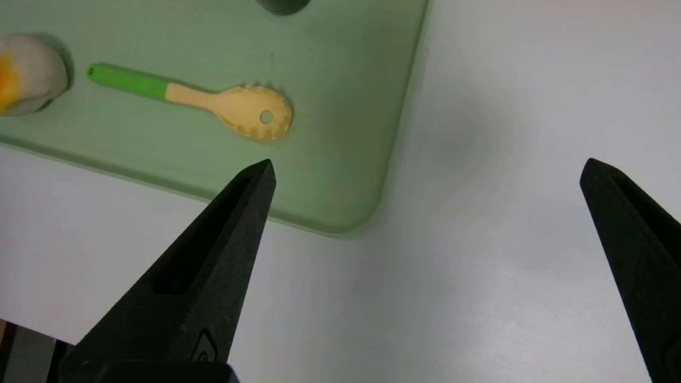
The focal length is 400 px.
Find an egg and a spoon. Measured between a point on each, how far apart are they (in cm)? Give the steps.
Egg: at (30, 71), depth ≈ 28.9 cm
Spoon: at (249, 108), depth ≈ 28.7 cm
Offset across the image ≈ 16.3 cm
Depth offset = 28.9 - 28.7 = 0.2 cm
Distance = √(offset across the image² + depth offset²) = √(16.3² + 0.2²) = 16.3 cm
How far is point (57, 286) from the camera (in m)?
0.323
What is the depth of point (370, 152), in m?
0.282
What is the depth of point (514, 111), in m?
0.268
